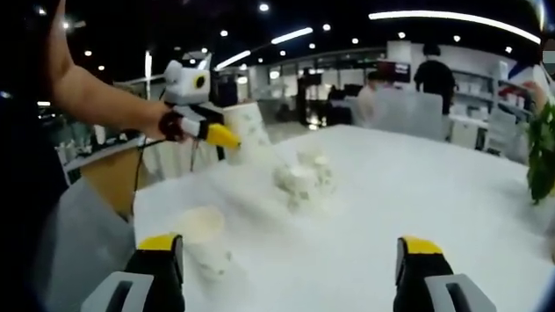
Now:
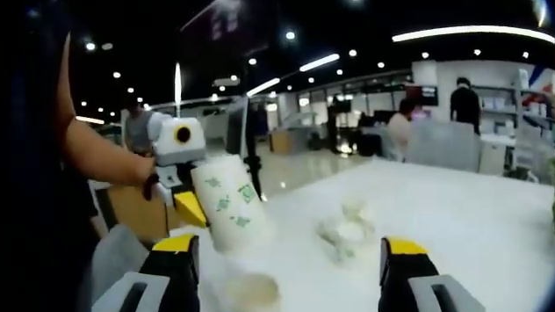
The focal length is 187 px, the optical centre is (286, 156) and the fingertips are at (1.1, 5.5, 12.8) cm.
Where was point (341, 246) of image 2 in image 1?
[295, 189]
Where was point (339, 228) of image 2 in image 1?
[292, 170]
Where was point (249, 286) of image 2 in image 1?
[199, 221]
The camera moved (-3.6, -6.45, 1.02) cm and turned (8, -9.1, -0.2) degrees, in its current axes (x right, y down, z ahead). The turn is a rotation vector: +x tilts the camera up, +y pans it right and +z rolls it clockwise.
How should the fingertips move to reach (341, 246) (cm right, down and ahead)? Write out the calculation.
In image 1: (295, 189)
Lens distortion: too large to triangulate
Depth ≈ 31.4 cm
Right of the camera ≈ 10.3 cm
Down from the camera ≈ 17.1 cm
Offset = (right, down, depth) - fingertips = (10.3, 17.1, 31.4) - (1.1, 5.5, 12.8) = (9.2, 11.6, 18.6) cm
Is that point where the fingertips would close? no
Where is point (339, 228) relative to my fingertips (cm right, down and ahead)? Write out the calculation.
In image 1: (292, 170)
Lens distortion: too large to triangulate
Depth ≈ 33.4 cm
Right of the camera ≈ 10.3 cm
Down from the camera ≈ 14.1 cm
Offset = (right, down, depth) - fingertips = (10.3, 14.1, 33.4) - (1.1, 5.5, 12.8) = (9.2, 8.6, 20.6) cm
Is that point where the fingertips would close? no
